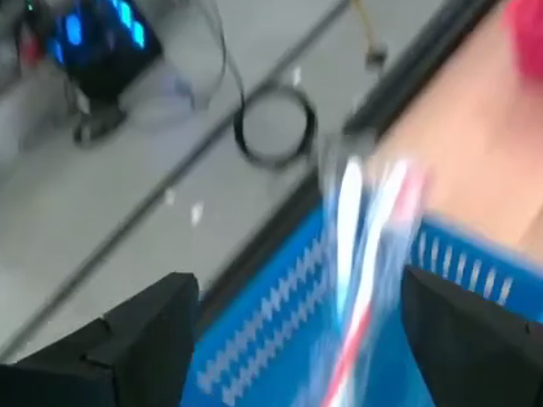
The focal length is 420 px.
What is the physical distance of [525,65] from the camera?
291mm

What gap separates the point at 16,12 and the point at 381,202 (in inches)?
91.58

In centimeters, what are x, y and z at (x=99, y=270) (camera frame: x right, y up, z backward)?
(-64.6, -25.0, -154.8)

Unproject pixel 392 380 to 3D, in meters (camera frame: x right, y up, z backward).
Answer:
(0.063, -0.093, -0.221)

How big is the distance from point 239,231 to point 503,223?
120.2cm

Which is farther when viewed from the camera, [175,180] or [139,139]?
[139,139]

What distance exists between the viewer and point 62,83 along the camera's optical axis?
234.0cm

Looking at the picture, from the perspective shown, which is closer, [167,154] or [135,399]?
[135,399]

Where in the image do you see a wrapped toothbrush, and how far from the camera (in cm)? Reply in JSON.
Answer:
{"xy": [359, 261], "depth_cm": 20.0}

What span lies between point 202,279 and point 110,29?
146.7 centimetres

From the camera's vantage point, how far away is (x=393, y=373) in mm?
223

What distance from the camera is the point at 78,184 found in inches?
74.91

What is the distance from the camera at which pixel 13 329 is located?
4.997ft

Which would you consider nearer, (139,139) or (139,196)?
(139,196)

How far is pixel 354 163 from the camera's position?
0.216 meters

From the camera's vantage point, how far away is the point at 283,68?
6.191 ft

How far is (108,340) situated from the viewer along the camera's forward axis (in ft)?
0.213

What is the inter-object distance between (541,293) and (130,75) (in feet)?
7.705
